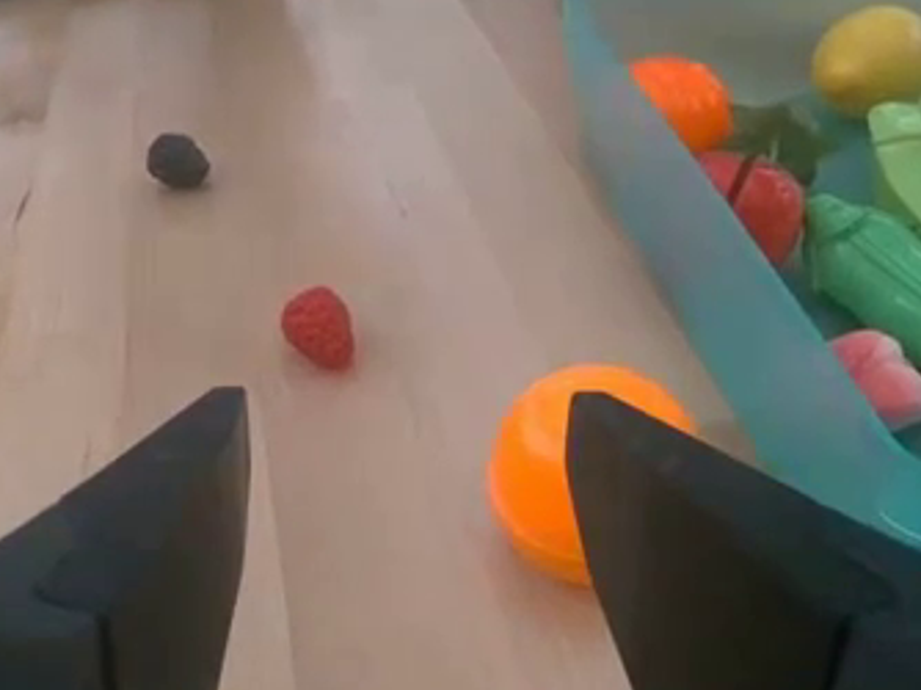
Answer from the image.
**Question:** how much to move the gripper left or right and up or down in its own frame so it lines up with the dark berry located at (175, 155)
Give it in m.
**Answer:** left by 0.081 metres, then down by 0.028 metres

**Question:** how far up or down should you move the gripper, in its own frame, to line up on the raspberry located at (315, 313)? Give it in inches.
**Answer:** down by 2.3 inches

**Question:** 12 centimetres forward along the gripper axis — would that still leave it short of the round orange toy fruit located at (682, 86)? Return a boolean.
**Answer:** true

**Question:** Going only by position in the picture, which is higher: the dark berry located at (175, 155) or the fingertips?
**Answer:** the dark berry located at (175, 155)

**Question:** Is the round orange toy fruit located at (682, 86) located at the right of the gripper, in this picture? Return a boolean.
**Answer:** true

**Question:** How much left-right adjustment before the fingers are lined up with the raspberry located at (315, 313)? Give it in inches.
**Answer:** left by 0.7 inches

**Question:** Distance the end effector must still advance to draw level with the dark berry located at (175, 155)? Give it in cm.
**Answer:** 29.0 centimetres

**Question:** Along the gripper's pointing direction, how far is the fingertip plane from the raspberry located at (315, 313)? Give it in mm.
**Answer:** 185 millimetres

